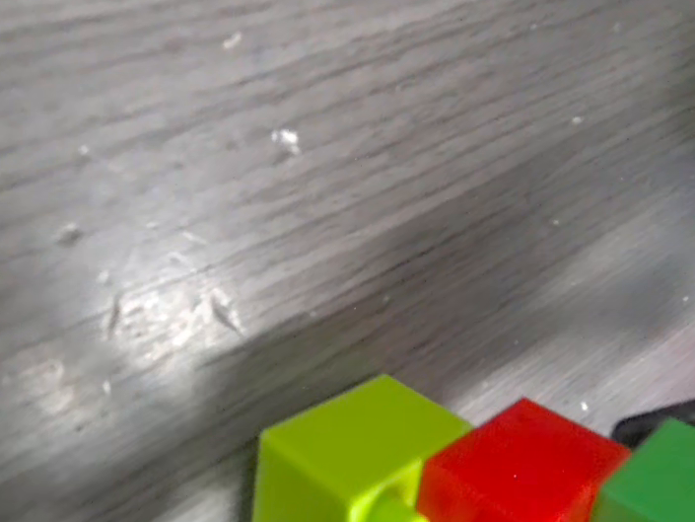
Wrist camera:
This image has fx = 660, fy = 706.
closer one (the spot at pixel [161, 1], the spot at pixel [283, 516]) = spot at pixel [161, 1]
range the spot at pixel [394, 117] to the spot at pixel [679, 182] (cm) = 9.8
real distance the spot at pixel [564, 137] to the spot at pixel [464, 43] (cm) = 3.6
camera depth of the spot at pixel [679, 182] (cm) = 17.0
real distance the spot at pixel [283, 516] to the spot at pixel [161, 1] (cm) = 6.9
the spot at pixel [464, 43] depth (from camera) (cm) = 10.7
